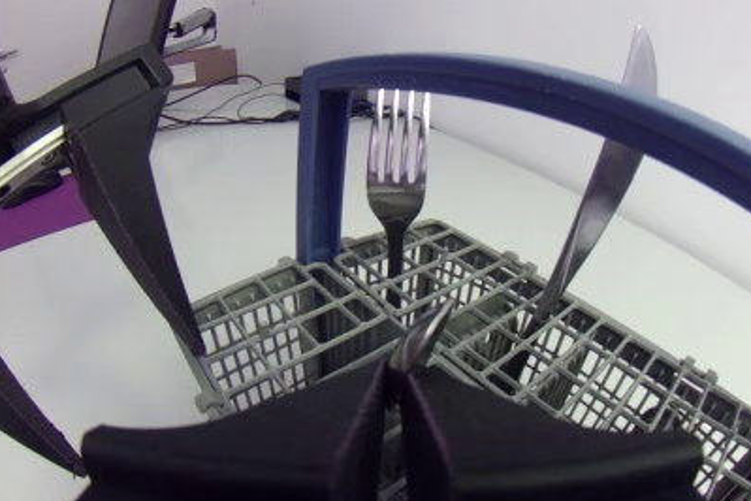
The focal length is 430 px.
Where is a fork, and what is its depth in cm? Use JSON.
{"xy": [392, 174], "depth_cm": 16.3}
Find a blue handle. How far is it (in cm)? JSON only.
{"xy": [590, 102], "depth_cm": 6.5}
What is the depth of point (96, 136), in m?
0.095
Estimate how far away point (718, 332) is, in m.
0.340
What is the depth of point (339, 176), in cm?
16.8
